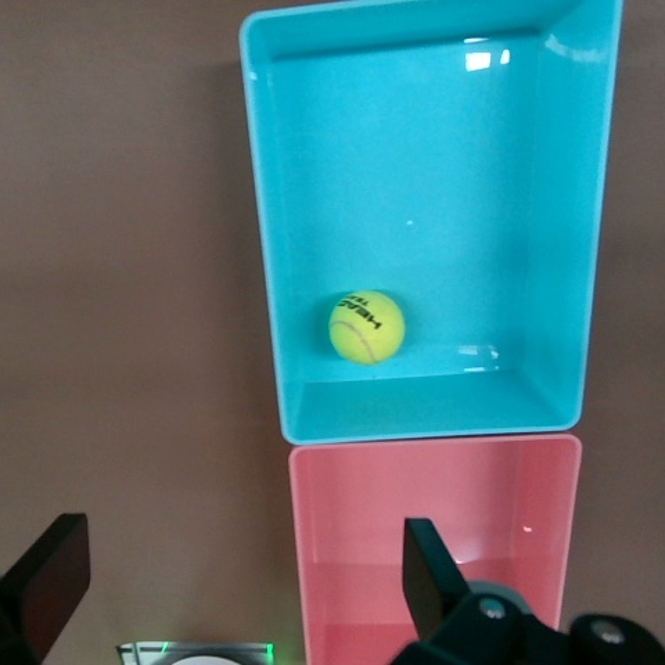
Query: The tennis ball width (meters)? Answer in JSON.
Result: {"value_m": 0.064}
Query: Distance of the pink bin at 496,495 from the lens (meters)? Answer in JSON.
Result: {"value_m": 0.570}
